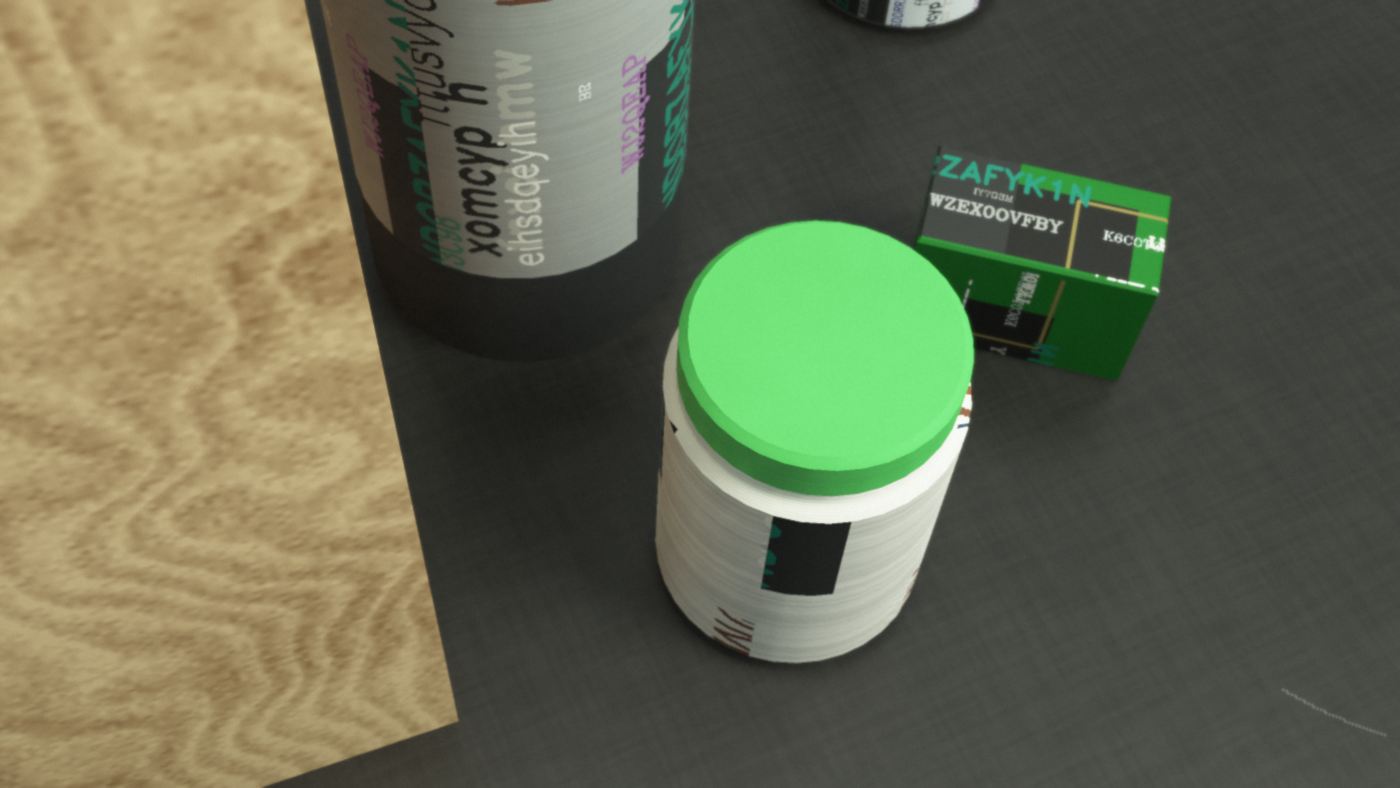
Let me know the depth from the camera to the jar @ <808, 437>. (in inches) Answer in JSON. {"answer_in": 13.8}
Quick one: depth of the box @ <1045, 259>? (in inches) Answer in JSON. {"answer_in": 17.7}
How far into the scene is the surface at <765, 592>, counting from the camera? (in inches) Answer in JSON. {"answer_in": 15.6}
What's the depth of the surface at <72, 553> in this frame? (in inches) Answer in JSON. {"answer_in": 11.7}
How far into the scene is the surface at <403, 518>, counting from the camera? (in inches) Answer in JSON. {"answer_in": 13.0}
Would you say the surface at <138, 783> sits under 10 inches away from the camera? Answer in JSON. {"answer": false}
